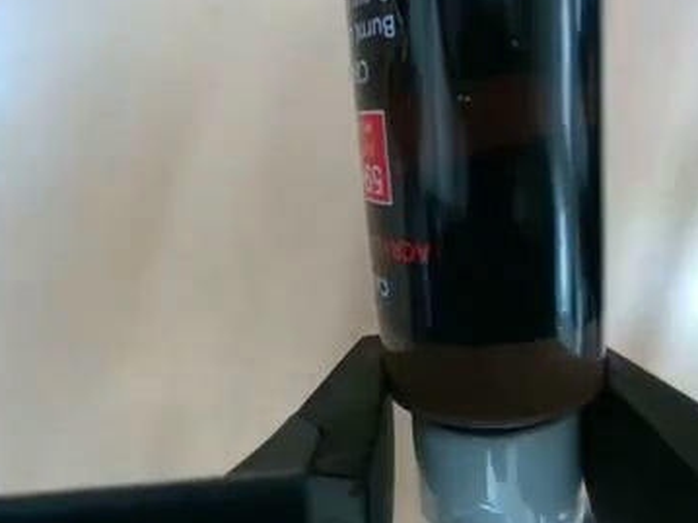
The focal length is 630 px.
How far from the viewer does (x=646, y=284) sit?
18.1 centimetres

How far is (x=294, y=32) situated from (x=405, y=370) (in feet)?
0.303

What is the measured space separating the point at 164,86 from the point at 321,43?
36 mm

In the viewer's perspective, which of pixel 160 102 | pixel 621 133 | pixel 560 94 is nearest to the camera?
pixel 560 94

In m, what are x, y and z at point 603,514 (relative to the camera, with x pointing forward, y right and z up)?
(0.080, 0.034, -0.034)

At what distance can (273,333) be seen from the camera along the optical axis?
0.510 feet

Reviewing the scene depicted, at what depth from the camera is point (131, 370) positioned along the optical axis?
0.149 m

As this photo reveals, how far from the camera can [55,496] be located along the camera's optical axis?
39mm

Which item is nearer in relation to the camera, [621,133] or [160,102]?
[160,102]

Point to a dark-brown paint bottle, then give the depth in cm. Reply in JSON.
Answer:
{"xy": [487, 139], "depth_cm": 7.0}

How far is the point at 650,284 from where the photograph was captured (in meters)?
0.181

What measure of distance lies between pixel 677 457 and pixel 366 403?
0.120 ft

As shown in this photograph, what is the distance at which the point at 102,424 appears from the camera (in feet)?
0.492

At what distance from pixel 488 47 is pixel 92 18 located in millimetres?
98

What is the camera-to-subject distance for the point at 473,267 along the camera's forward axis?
0.074m

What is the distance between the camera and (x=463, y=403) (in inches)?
3.09

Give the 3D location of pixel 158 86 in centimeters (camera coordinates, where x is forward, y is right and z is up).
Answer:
(14.0, -3.9, 3.7)

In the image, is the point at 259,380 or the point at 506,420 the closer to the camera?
the point at 506,420
